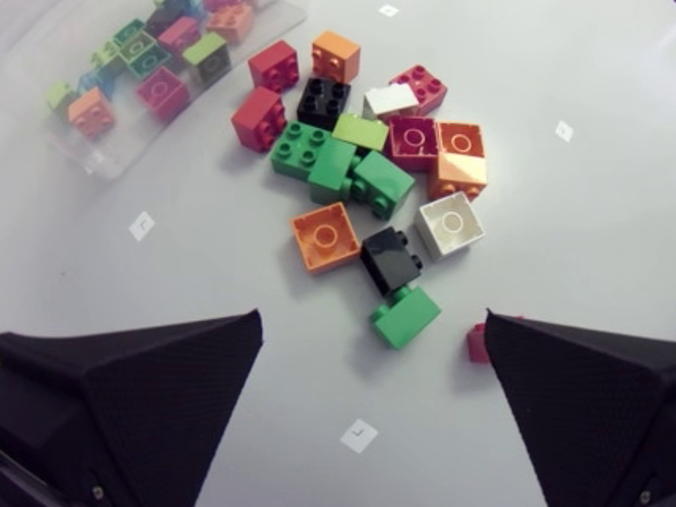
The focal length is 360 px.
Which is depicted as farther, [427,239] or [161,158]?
[161,158]

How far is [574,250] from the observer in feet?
0.728

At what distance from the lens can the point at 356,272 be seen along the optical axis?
0.220 meters

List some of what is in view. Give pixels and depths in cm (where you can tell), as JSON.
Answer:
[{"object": "red brick", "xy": [477, 340]}, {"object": "green brick", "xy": [403, 315], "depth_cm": 18.2}]

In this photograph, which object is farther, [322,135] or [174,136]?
[174,136]

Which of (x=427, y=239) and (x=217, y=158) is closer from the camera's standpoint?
(x=427, y=239)

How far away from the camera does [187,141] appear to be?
0.797 feet

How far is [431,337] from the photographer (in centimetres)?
21.0

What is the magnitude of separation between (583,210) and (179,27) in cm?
31.7

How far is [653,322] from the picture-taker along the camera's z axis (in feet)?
0.674

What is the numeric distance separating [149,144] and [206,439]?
24.1 centimetres

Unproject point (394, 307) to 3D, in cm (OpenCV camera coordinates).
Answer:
(2.9, 2.8, 18.3)

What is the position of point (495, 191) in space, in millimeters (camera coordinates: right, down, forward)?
(110, -43, 233)

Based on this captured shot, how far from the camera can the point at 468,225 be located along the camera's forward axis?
208mm

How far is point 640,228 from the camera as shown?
8.87 inches

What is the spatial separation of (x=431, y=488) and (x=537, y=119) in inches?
11.42

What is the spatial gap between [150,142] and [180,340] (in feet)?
0.765

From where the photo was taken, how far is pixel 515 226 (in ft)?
0.742
